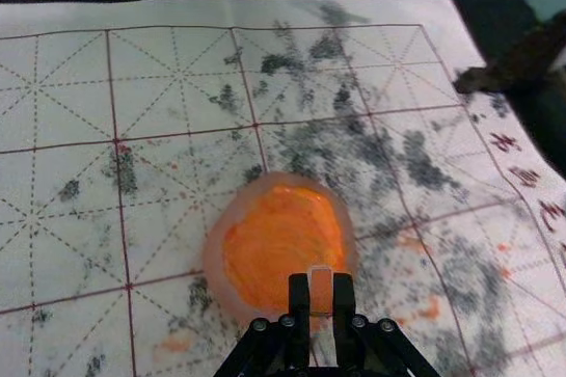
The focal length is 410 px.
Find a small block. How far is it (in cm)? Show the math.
Location: (321, 289)
Opposite edges: (321, 268), (321, 315)
Apparent span = 315 − 268 = 47 px
True span ≈ 1.7 cm
Distance from the camera = focal length × true span ÷ apparent span = 410 × 1.7 ÷ 47 = 14.8 cm
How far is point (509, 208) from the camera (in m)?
0.32
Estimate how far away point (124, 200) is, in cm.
26.1
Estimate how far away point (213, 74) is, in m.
0.32
